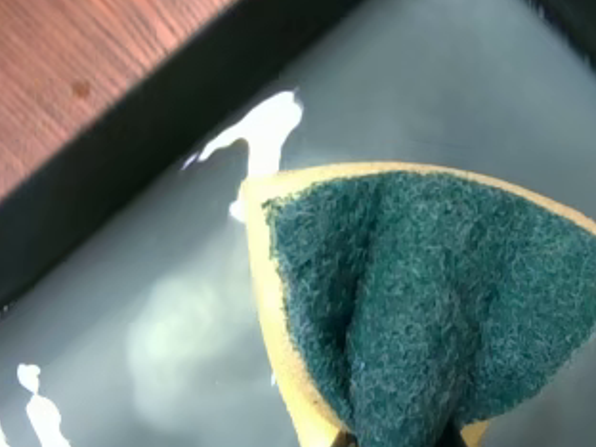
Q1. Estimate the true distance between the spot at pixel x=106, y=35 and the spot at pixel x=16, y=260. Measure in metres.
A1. Best guess: 0.079 m.

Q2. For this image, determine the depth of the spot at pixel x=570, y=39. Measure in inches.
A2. Its depth is about 7.5 in.

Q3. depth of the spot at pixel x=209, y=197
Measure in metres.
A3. Estimated at 0.204 m.

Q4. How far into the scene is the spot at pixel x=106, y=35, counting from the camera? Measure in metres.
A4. I'd say 0.218 m.

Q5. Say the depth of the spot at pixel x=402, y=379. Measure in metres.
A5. Somewhere near 0.081 m.

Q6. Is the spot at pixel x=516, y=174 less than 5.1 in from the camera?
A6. No.

